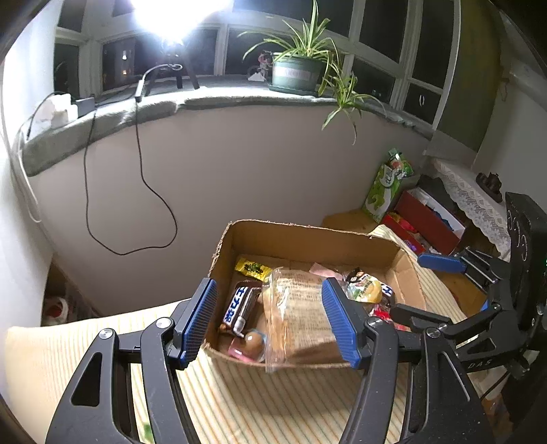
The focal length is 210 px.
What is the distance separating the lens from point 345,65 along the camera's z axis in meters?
1.089

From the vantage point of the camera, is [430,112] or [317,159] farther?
[430,112]

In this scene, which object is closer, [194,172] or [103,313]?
[194,172]

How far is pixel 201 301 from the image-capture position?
3.61 inches

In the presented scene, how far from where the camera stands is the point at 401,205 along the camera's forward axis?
2.383 ft

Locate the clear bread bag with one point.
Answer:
(300, 317)

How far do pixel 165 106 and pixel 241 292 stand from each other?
0.366 m

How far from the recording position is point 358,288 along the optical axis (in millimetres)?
239

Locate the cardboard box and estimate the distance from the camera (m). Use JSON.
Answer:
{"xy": [403, 273], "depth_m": 0.258}

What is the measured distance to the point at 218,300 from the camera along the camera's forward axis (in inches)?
8.65

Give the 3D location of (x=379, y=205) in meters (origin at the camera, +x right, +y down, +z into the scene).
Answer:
(0.455, -0.086, 0.785)

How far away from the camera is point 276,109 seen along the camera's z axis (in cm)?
43.7

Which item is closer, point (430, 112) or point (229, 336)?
point (229, 336)

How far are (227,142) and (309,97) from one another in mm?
240

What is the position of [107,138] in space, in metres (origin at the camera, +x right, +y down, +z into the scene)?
(-0.326, -0.176, 0.302)

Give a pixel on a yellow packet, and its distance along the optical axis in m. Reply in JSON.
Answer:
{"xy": [252, 268], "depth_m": 0.273}

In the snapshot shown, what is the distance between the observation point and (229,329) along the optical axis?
0.198 metres

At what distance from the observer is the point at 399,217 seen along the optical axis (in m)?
0.741

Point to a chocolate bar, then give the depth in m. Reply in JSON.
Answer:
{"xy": [238, 306], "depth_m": 0.217}

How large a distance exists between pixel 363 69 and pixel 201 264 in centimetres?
169.0

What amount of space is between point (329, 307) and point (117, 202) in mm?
490

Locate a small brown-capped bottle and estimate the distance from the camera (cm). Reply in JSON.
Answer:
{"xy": [254, 343], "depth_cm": 19.6}
